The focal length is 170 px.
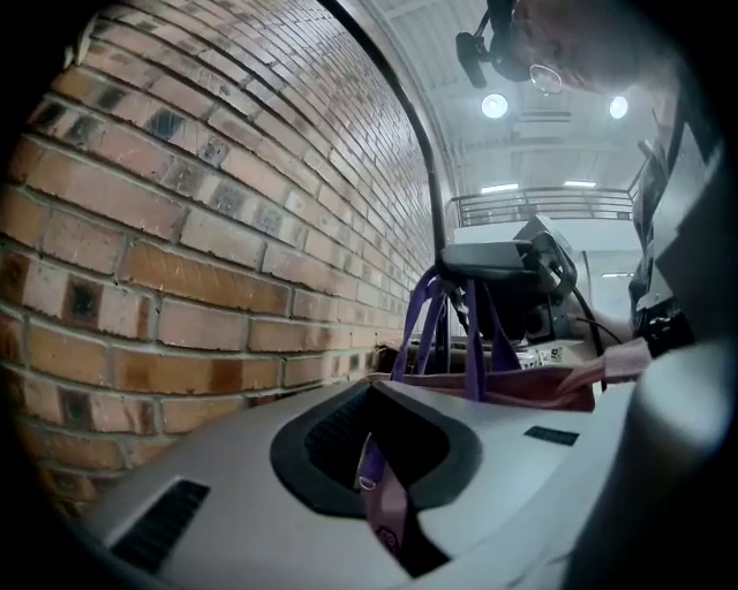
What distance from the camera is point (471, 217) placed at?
12.016 feet

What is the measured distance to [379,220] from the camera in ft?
1.897

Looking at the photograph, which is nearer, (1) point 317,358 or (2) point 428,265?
(1) point 317,358

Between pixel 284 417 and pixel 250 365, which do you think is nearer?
pixel 284 417

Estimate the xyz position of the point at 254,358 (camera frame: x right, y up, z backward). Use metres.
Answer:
(-0.182, -0.100, -0.232)

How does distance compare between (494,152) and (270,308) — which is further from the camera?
(494,152)

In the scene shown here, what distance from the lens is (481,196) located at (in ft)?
11.620

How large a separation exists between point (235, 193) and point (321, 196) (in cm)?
18.6

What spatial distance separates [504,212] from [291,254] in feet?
15.909

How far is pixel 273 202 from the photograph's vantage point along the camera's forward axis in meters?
0.259

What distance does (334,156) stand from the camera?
38.2cm

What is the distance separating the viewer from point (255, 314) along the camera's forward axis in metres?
0.239

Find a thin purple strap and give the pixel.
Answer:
(388, 507)

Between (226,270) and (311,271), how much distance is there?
15.8 cm

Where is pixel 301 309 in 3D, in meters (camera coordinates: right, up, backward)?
(-0.131, -0.028, -0.313)

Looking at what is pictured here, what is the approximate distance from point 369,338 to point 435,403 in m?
0.445

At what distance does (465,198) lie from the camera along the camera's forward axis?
370.8 centimetres

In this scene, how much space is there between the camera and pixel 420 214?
1047 millimetres
